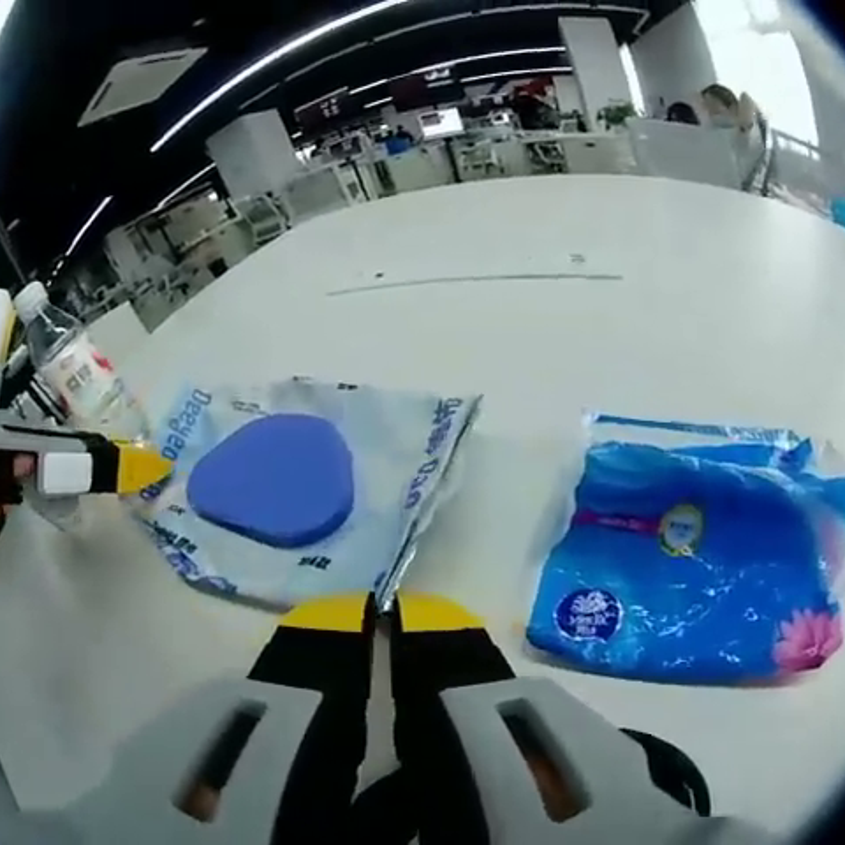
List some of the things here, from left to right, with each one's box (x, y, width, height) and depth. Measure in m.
1. clear plastic bottle: [14, 282, 136, 158], 0.225 m
2. computer monitor: [419, 107, 46, 32], 2.247 m

